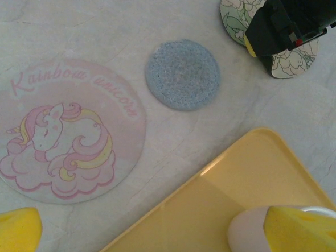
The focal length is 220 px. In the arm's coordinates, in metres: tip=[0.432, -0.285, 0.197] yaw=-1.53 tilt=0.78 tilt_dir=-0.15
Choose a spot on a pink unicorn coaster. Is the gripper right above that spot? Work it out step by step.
Pink unicorn coaster: at (65, 131)
Going straight down, the gripper lands at: (125, 211)
Offset right in the image ≈ -0.072 m
Offset up in the image ≈ 0.091 m
Image right, in the arm's axes = (cos(yaw), sin(yaw)) = (cos(-1.53), sin(-1.53)) = (0.041, -0.999)
Image up, in the arm's axes = (-sin(yaw), cos(yaw)) = (0.999, 0.041)
Move = offset right × image right + offset up × image up = -0.072 × (0.041, -0.999) + 0.091 × (0.999, 0.041) = (0.088, 0.076) m
New position = tip + move = (0.432, -0.285) + (0.088, 0.076) = (0.520, -0.209) m
Distance to move = √(0.088² + 0.076²) = 0.116 m
Lined up (within 0.02 m)? 0.116 ≥ 0.02, so no
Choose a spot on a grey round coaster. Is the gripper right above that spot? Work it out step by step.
Grey round coaster: at (182, 74)
Going straight down, the gripper lands at: (125, 211)
Offset right in the image ≈ 0.072 m
Offset up in the image ≈ 0.176 m
Image right, in the arm's axes = (cos(yaw), sin(yaw)) = (cos(-1.53), sin(-1.53)) = (0.041, -0.999)
Image up, in the arm's axes = (-sin(yaw), cos(yaw)) = (0.999, 0.041)
Move = offset right × image right + offset up × image up = 0.072 × (0.041, -0.999) + 0.176 × (0.999, 0.041) = (0.179, -0.065) m
New position = tip + move = (0.432, -0.285) + (0.179, -0.065) = (0.611, -0.350) m
Distance to move = √(0.179² + (-0.065)²) = 0.190 m
Lined up (within 0.02 m)? 0.190 ≥ 0.02, so no
